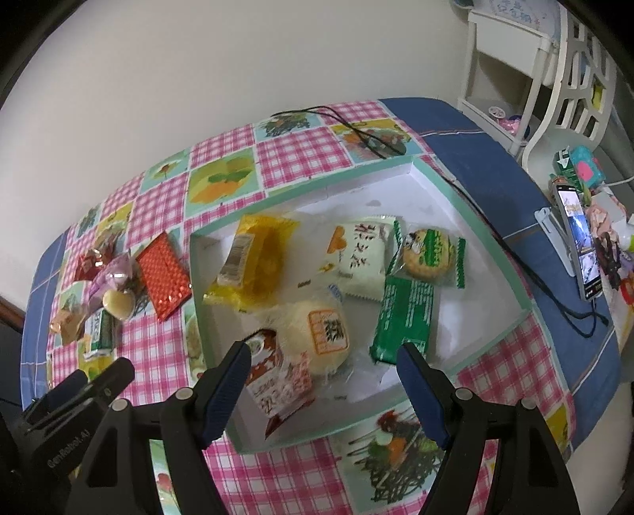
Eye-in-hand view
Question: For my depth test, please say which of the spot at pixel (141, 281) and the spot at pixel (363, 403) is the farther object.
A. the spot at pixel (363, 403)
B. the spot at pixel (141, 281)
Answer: B. the spot at pixel (141, 281)

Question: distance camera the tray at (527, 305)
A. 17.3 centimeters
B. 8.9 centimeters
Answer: A. 17.3 centimeters

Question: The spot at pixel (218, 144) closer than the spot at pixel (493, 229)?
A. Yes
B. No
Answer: B. No

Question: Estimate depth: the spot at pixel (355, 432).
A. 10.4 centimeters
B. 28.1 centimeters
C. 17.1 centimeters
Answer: C. 17.1 centimeters

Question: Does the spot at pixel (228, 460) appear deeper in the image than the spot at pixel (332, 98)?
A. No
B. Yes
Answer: A. No

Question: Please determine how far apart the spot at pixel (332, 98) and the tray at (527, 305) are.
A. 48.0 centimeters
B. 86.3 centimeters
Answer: A. 48.0 centimeters

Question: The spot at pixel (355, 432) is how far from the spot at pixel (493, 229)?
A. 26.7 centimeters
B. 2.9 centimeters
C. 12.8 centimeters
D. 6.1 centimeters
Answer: A. 26.7 centimeters

